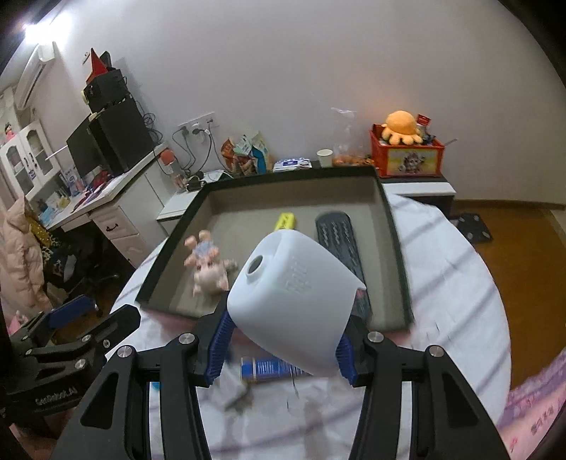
depth order the surface at (121, 148) vs the table near (460, 283) - farther: the surface at (121, 148)
the dark tray near (394, 241)–the black remote near (340, 244) distance: 6.7 centimeters
Distance (the surface at (122, 149), the surface at (121, 148)): 1.1 centimeters
camera depth of the yellow marker near (287, 221): 30.3 centimeters
